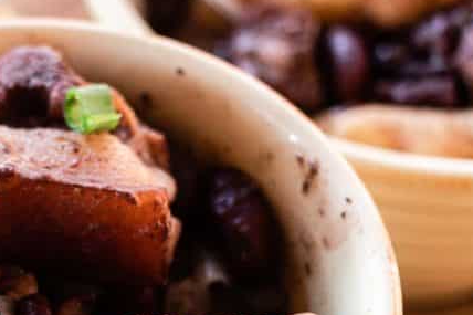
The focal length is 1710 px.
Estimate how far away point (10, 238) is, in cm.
25.8
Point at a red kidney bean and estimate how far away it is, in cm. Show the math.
Location: (243, 226)
Opposite edges: (223, 168), (263, 279)
Size in pixels = √((263 - 223)² + (279 - 168)²) = 118 px
Physical size ≈ 2.0 cm
Depth = focal length · physical size / size in pixels = 1710 · 2.0 / 118 = 29.0 cm
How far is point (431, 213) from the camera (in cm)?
33.7
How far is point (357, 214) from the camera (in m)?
0.267
